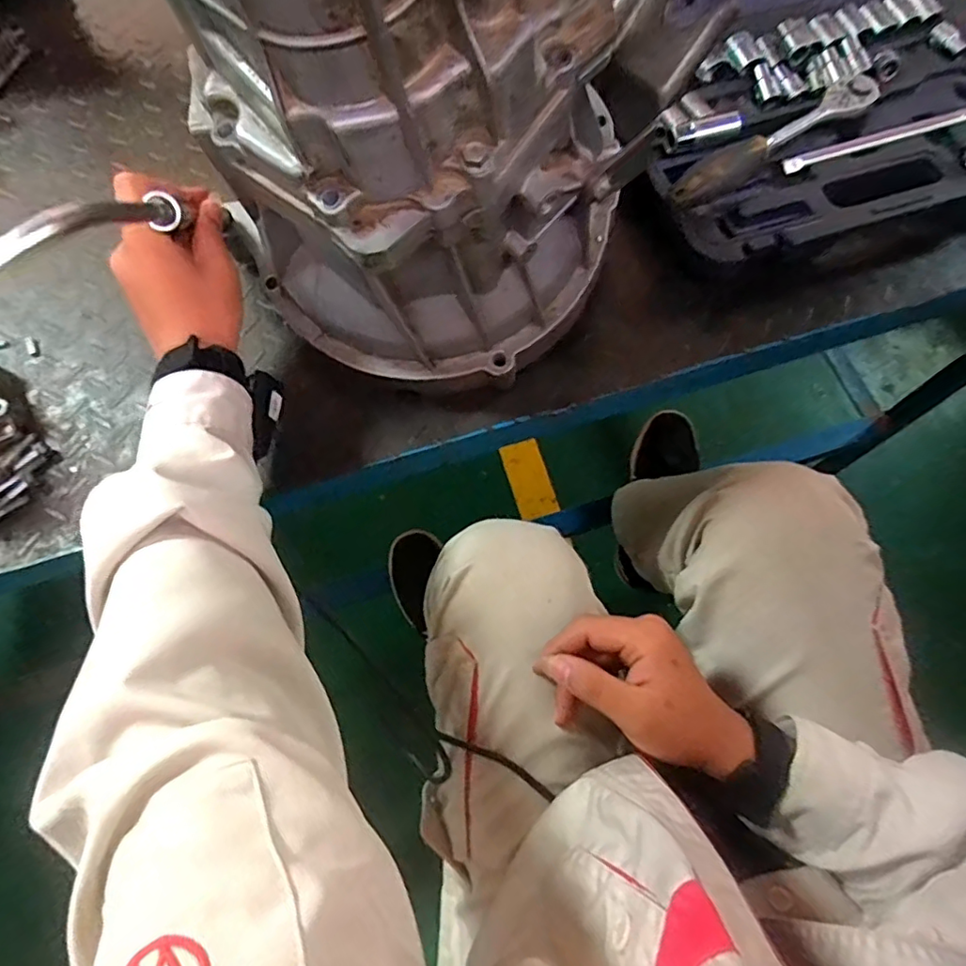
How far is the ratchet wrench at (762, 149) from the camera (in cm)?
51.5
